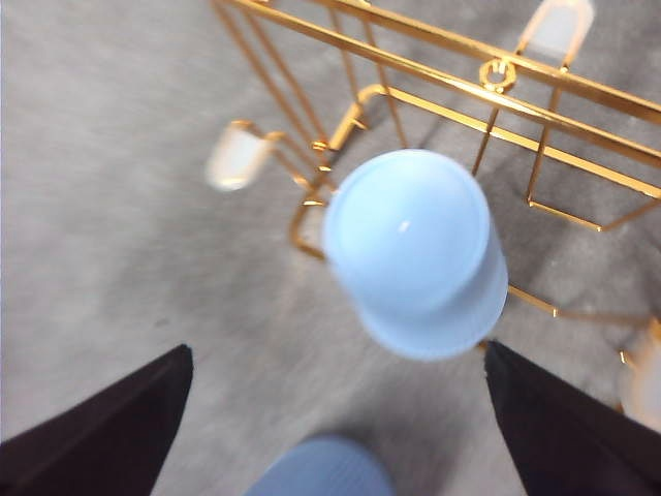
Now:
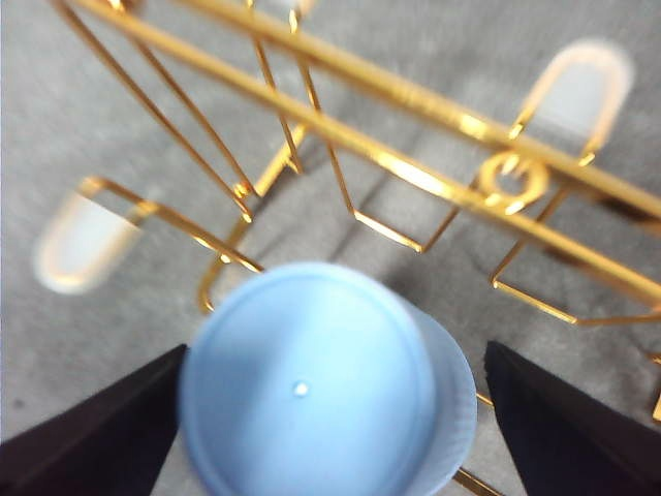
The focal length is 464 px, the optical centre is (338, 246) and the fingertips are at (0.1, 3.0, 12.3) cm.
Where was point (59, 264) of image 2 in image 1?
[227, 172]
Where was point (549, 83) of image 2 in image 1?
[538, 22]
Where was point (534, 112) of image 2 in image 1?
[527, 43]
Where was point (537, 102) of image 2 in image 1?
[529, 36]
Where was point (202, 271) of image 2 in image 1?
[292, 213]
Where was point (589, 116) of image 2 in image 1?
[564, 40]
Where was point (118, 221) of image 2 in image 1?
[259, 143]
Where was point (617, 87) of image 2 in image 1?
[583, 19]
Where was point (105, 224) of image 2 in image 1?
[251, 147]
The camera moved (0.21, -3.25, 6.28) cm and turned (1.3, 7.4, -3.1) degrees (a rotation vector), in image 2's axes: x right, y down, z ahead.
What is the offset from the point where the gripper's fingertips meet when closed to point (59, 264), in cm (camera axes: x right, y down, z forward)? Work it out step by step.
In image 1: (227, 172)
Lens distortion: small
Without the rotation = (227, 172) rotated by (-1.3, -7.4, 3.1) degrees = (166, 172)
Shift in x = 166 - 59 = 107 px
Pixels from centre = 166 - 338 = -172 px
Depth = (focal length × move right - pixels from centre × move ahead) / shift = (464 × 0.21 - (-172) × 6.28) / 107 = (97.44 - (-1080.16)) / 107 = 1177.6 / 107 = 11.0 cm
Right of the camera = (x - centre x) × depth / focal length = (59 - 338) × 11.0 / 464 = -6.6 cm
Down from the camera = (y - centre y) × depth / focal length = (264 - 246) × 11.0 / 464 = 0.4 cm
Offset = (right, down, depth) - fingertips = (-6.6, 0.4, 11.0) - (0.1, 3.0, 12.3) = (-6.7, -2.6, -1.3) cm
Between the fingers? no
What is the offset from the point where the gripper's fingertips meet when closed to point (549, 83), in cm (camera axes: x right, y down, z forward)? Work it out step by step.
In image 1: (538, 22)
Lens distortion: small
Without the rotation = (538, 22) rotated by (-1.3, -7.4, 3.1) degrees = (479, 54)
Shift in x = 479 - 549 = -70 px
Pixels from centre = 479 - 338 = 141 px
Depth = (focal length × move right - pixels from centre × move ahead) / shift = (464 × 0.21 - 141 × 6.28) / (-70) = (97.44 - 885.48) / (-70) = -788.04 / (-70) = 11.3 cm
Right of the camera = (x - centre x) × depth / focal length = (549 - 338) × 11.3 / 464 = 5.1 cm
Down from the camera = (y - centre y) × depth / focal length = (83 - 246) × 11.3 / 464 = -4.0 cm
Offset = (right, down, depth) - fingertips = (5.1, -4.0, 11.3) - (0.1, 3.0, 12.3) = (5.0, -7.0, -1.0) cm
Between the fingers? no
